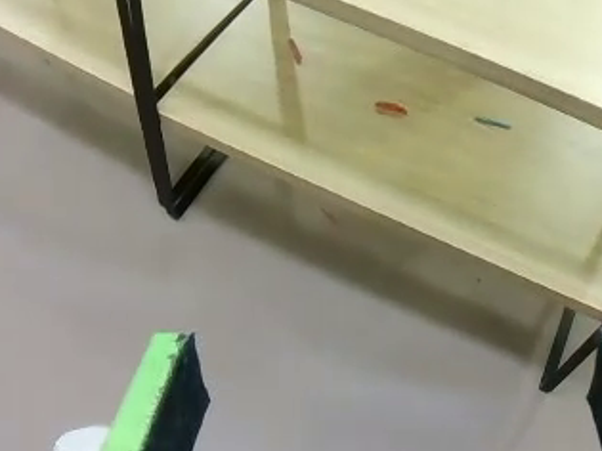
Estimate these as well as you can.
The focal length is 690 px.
Q: Compared with the point at (281, 373), is the point at (601, 88) farther from the camera?
A. Yes
B. No
A: B.
Q: Compared with the point at (291, 392), is the point at (574, 2) farther from the camera?
A. Yes
B. No
A: B.
Q: Compared with the point at (497, 102), is the point at (67, 140) farther from the camera?
A. Yes
B. No
A: A.
